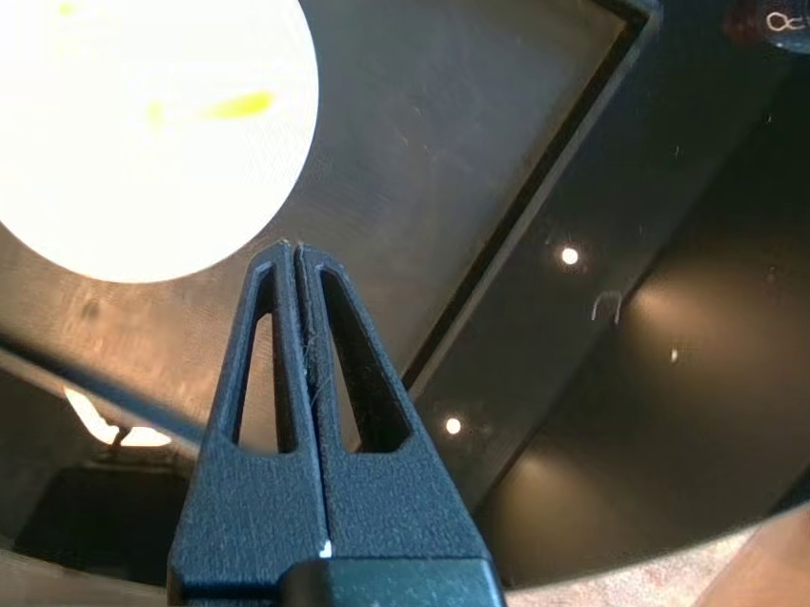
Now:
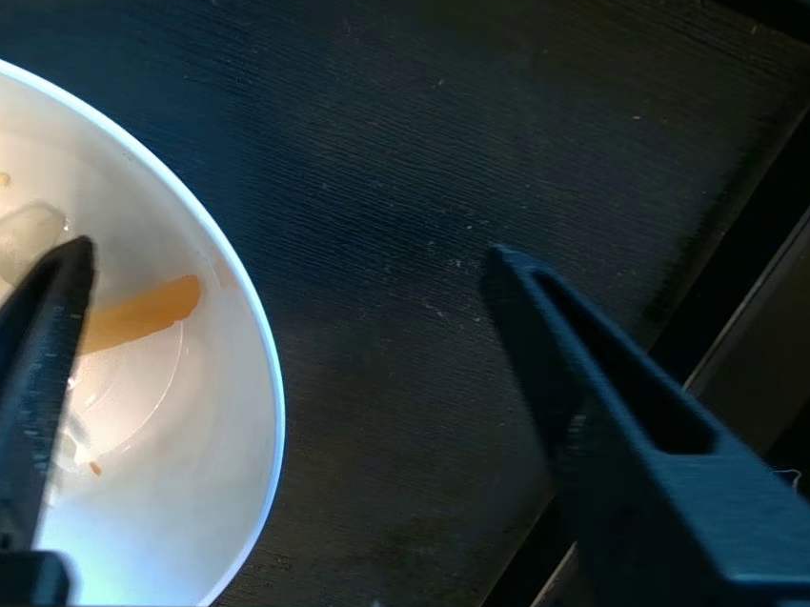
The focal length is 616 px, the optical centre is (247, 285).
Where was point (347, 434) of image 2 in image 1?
[343, 216]
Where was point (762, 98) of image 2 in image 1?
[585, 43]
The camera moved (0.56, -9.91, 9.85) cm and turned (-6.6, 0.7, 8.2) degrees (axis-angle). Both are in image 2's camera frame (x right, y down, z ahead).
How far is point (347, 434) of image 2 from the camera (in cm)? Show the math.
In image 1: (343, 216)
Lens distortion: small
Corrected for the turn = (343, 216) rotated by (6.6, -0.7, -8.2) degrees = (321, 130)
Shift in y = 130 - 434 = -304 px
Pixels from centre = 130 - 285 = -155 px
Depth = (focal length · move down - pixels from centre · move ahead) / shift = (616 · (-9.91) - (-155) · 9.85) / (-304) = (-6104.56 - (-1526.75)) / (-304) = -4577.81 / (-304) = 15.1 cm
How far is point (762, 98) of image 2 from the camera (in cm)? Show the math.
In image 1: (585, 43)
Lens distortion: small
Corrected for the turn = (585, 43) rotated by (6.6, -0.7, -8.2) degrees = (550, -90)
Shift in x = 550 - 762 = -212 px
Pixels from centre = 550 - 247 = 303 px
Depth = (focal length · move right - pixels from centre · move ahead) / shift = (616 · 0.56 - 303 · 9.85) / (-212) = (344.96 - 2984.55) / (-212) = -2639.59 / (-212) = 12.5 cm
